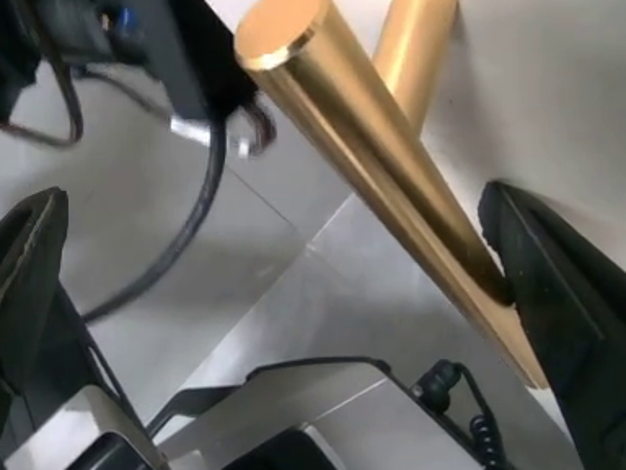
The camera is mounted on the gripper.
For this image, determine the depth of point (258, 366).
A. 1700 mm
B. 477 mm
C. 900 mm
C. 900 mm
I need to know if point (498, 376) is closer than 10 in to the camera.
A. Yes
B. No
B. No
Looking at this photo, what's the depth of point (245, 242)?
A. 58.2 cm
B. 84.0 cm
B. 84.0 cm
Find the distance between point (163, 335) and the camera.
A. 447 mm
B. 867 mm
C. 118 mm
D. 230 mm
B. 867 mm
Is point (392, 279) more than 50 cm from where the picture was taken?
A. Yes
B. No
A. Yes
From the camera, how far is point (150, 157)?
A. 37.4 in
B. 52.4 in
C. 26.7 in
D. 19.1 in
C. 26.7 in
